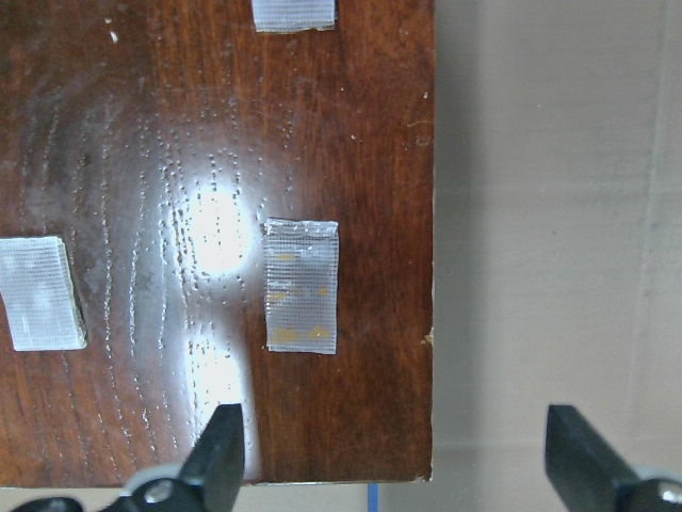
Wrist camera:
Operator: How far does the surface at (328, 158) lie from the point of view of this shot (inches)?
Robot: 8.2 inches
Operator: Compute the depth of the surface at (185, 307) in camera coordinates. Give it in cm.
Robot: 22.4 centimeters
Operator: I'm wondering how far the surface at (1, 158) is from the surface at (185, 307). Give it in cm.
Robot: 9.7 centimeters
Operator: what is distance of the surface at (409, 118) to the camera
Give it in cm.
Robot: 20.5 centimeters
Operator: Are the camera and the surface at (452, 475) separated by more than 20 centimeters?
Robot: yes
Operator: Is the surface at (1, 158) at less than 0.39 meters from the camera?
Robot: yes
